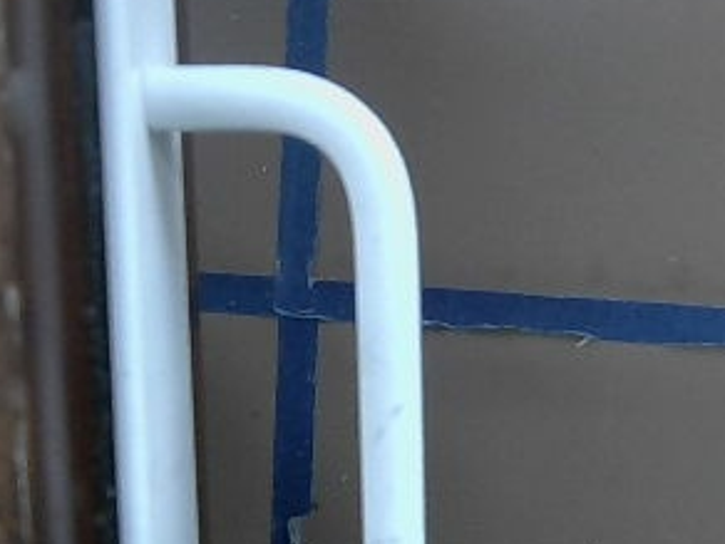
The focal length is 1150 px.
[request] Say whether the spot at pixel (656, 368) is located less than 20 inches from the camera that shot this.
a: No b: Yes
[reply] b
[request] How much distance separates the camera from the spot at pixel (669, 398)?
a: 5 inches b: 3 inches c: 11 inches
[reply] c
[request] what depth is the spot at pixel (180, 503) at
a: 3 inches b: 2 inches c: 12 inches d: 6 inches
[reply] d
